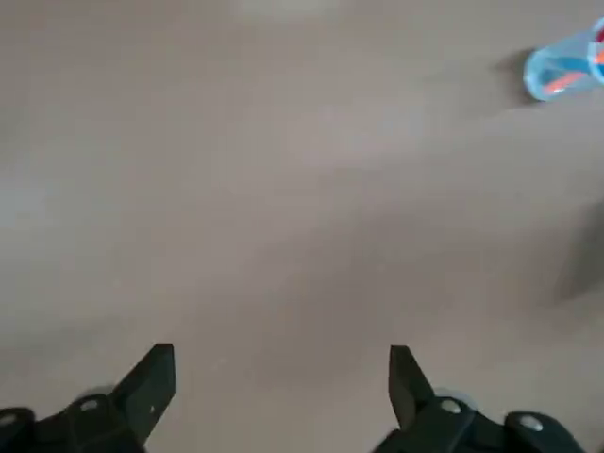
Prompt: Is pixel (167, 24) nearer the camera than pixel (371, 355) is? Yes or no?
Response: Yes.

Prompt: Is pixel (559, 23) nearer the camera than pixel (102, 235) is? Yes or no?
Response: No.

Prompt: Is pixel (81, 132) nearer the camera than pixel (402, 192) is? Yes or no?
Response: Yes.

Prompt: camera to pixel (176, 347) distance pls
In centimetres, please. Digits only.
Response: 45.1

Prompt: Estimate how far pixel (176, 347) lies from pixel (81, 132) in the physical scene. In centimetres, please. Digits only.
Response: 27.2

Prompt: Pixel (371, 355) is how far from pixel (402, 192)? In centimetres, please. Digits only.
Response: 24.2

